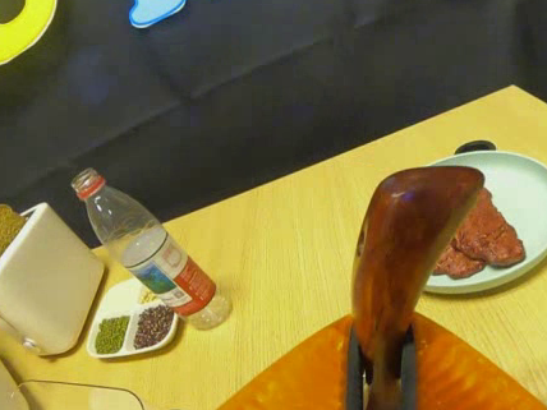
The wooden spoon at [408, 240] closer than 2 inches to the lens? No
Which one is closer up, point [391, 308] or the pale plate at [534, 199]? Point [391, 308] is closer to the camera.
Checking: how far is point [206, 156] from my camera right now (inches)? The depth is 30.2 inches.
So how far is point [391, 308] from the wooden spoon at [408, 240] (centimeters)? roughly 2.5 centimeters
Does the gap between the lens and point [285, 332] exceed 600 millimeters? No
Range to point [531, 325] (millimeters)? The camera is 256 millimeters from point [531, 325].
